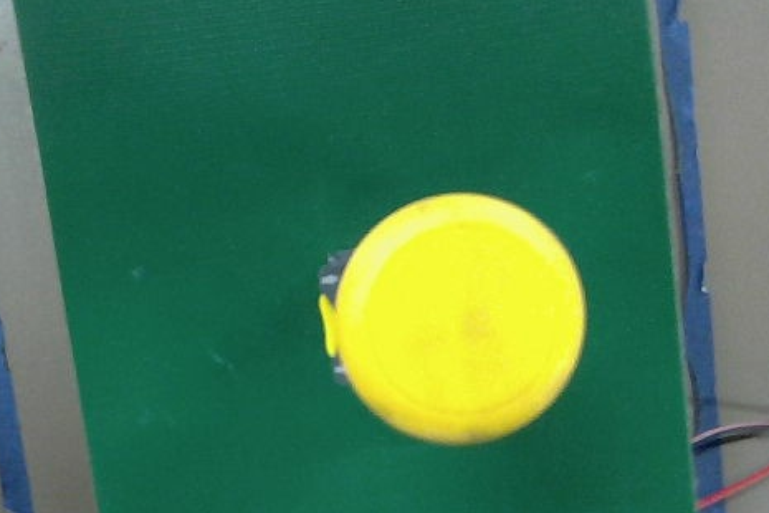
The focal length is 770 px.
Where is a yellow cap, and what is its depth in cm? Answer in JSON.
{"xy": [455, 326], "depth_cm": 13.1}
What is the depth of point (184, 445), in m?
0.189
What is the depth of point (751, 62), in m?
0.255
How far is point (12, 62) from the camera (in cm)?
25.1
